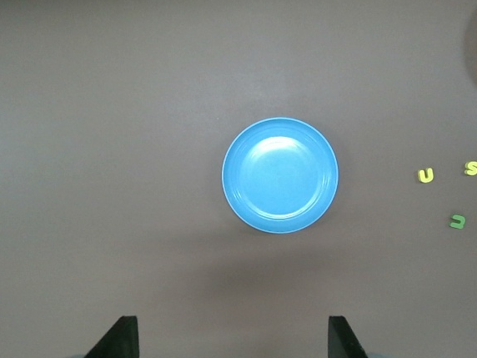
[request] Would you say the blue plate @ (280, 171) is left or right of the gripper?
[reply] right
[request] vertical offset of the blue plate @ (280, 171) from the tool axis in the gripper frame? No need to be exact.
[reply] up: 0.08 m
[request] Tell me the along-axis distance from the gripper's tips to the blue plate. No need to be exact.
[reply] around 0.41 m
